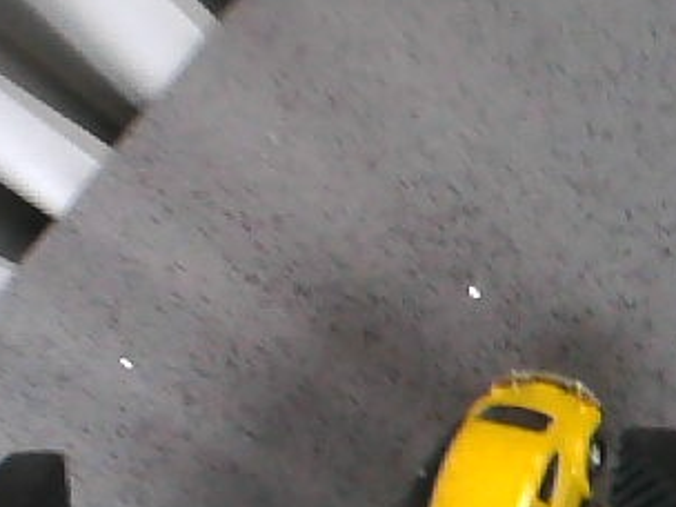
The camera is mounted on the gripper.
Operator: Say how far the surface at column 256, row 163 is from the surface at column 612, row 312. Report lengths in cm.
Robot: 21.5 centimeters.
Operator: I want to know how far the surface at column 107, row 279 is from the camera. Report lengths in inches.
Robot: 22.8 inches.
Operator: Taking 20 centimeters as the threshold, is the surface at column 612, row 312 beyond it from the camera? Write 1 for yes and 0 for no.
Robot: 1
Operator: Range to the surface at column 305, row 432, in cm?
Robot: 47.3 centimeters.
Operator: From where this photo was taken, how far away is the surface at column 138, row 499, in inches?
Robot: 19.7 inches.
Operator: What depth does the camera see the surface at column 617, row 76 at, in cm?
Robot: 47.2 centimeters.
